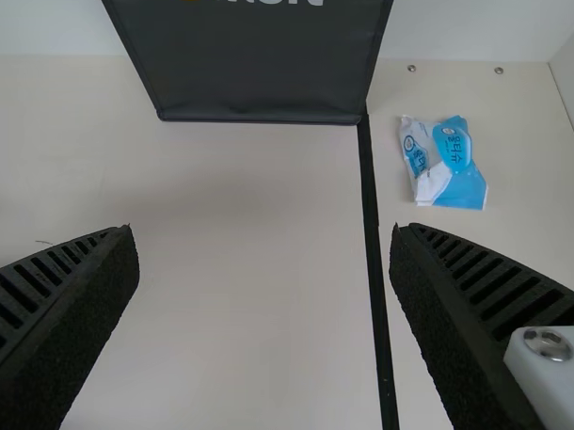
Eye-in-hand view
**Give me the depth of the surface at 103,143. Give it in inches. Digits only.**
20.6

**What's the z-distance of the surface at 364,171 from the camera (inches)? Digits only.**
19.9

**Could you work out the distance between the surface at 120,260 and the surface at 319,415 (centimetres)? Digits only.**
35.0

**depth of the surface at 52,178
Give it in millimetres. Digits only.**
501

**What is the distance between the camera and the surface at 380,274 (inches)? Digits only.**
17.5

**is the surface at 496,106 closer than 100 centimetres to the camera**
Yep

